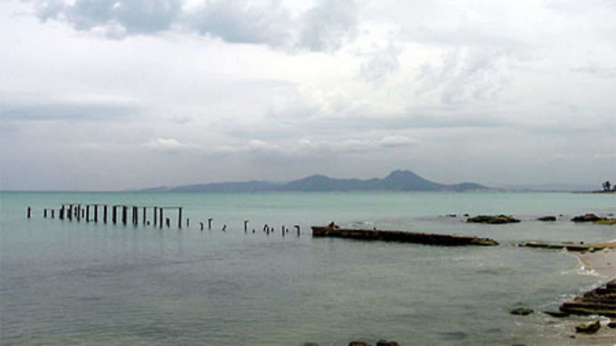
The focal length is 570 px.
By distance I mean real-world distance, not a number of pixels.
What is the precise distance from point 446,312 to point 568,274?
45.7 ft

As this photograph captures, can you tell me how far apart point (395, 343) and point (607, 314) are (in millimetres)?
9693

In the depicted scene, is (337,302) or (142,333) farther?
(337,302)

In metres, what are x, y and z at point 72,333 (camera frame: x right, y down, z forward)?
(-9.15, 6.27, 22.02)

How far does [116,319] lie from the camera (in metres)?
24.0

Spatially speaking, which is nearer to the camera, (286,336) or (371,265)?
(286,336)

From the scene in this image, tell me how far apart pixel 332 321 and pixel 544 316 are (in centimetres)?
881

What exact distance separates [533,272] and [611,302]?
40.6 ft

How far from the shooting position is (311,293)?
29.8m

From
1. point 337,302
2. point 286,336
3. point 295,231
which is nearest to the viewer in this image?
point 286,336

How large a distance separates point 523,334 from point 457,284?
11.0 metres

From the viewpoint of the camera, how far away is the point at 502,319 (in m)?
23.4

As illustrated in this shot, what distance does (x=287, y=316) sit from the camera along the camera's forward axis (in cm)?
2477

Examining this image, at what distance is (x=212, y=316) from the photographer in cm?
2484

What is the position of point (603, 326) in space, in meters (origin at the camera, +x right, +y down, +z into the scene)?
(10.96, 5.70, 20.98)

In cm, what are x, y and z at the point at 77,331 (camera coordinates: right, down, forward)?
(-911, 627, 2234)

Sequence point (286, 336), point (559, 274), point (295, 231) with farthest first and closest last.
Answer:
point (295, 231), point (559, 274), point (286, 336)

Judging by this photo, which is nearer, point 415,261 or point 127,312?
point 127,312

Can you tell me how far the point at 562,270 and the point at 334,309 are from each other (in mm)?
18574

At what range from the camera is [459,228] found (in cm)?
7894

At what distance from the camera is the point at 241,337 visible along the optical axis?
2166 cm

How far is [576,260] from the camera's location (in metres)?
41.9

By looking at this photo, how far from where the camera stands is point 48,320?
23984mm
